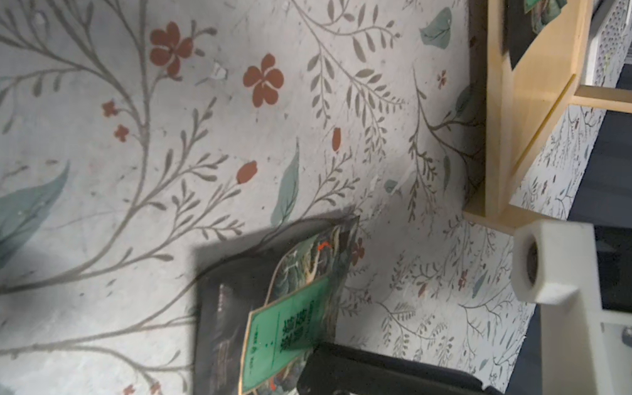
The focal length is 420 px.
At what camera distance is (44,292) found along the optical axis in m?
0.103

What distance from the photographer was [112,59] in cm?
10.1

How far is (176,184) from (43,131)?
39 millimetres

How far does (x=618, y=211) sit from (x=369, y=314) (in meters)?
0.633

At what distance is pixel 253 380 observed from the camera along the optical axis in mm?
176

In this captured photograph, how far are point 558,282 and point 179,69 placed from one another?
0.156 meters

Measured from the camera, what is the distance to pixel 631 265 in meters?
0.171

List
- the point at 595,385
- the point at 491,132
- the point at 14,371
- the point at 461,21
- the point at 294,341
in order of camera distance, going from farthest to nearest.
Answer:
the point at 491,132
the point at 461,21
the point at 294,341
the point at 595,385
the point at 14,371

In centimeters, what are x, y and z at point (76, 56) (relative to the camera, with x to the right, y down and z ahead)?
(-5.6, -3.1, 9.5)

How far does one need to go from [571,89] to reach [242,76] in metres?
0.339

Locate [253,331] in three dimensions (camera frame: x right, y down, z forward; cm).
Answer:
(-2.5, 4.9, 16.6)

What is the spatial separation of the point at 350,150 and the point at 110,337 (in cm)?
11.7

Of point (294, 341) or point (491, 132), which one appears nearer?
point (294, 341)

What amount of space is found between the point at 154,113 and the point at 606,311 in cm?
17.4

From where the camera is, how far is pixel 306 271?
7.20 inches

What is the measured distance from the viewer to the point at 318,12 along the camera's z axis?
0.152 metres

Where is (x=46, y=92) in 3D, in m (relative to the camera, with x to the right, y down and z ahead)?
(-0.061, -0.022, 0.092)

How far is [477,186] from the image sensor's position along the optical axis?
328 mm

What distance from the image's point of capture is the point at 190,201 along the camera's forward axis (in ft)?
0.427

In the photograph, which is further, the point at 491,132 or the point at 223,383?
the point at 491,132

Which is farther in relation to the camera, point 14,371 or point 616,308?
point 616,308

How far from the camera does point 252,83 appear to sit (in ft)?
0.450

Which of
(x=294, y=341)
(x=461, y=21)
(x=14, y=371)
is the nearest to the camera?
(x=14, y=371)
